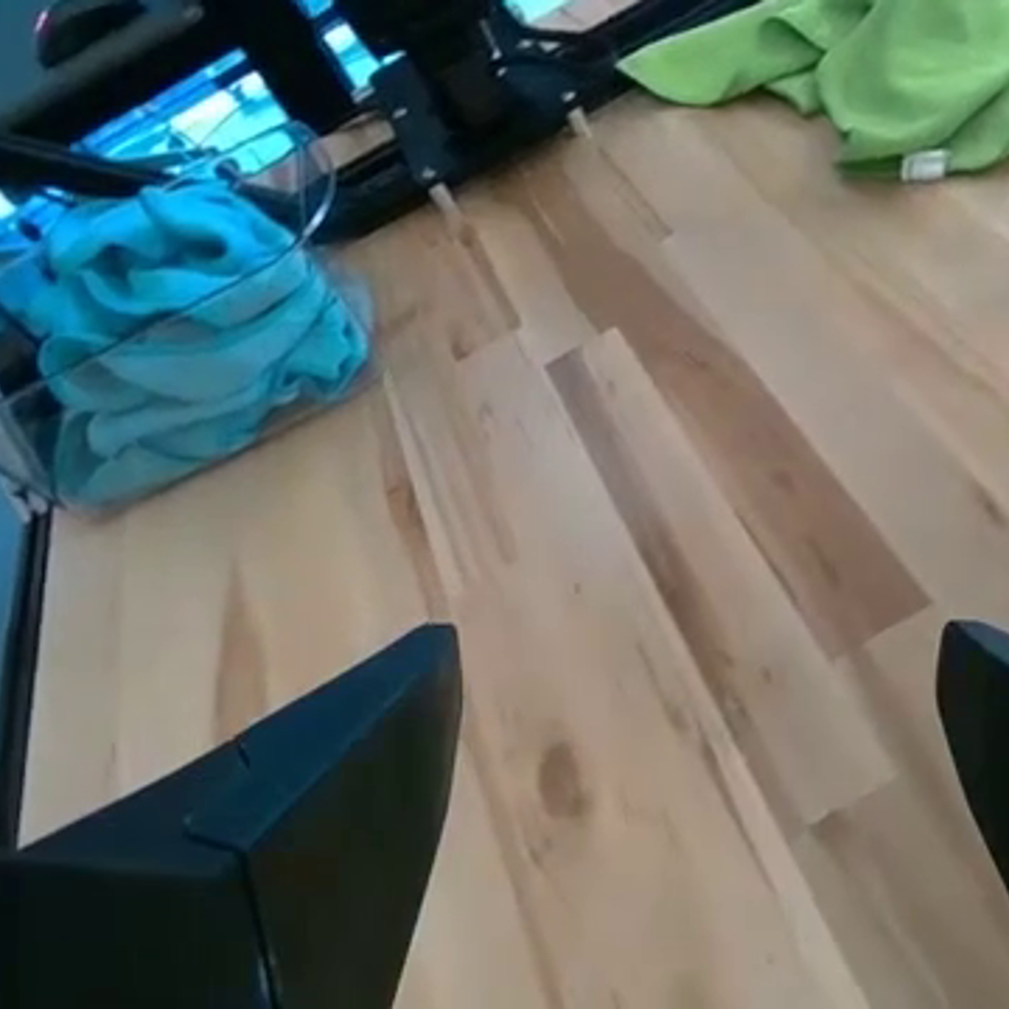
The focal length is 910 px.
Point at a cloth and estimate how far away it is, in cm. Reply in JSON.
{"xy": [194, 323], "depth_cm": 46.9}
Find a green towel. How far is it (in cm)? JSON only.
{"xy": [909, 68], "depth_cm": 49.2}
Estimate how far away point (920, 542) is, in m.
0.352
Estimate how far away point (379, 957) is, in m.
0.082
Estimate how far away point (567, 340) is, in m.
0.497
